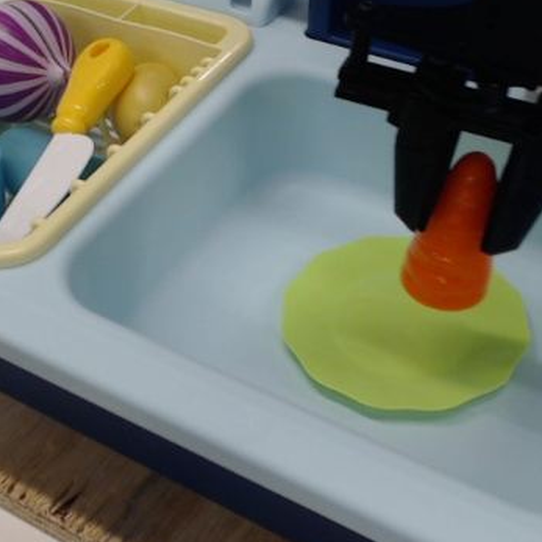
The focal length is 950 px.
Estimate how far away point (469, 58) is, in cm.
27.2
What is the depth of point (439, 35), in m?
0.281
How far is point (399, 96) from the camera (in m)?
0.295
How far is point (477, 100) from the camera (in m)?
0.290
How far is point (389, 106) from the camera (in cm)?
29.9
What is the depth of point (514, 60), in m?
0.267
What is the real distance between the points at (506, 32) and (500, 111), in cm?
3.0
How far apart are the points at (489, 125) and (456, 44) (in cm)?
2.8
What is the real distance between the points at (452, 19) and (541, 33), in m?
0.036
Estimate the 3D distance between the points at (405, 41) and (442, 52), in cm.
1.2
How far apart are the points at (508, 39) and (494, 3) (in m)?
0.011
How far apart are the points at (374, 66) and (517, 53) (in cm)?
5.0
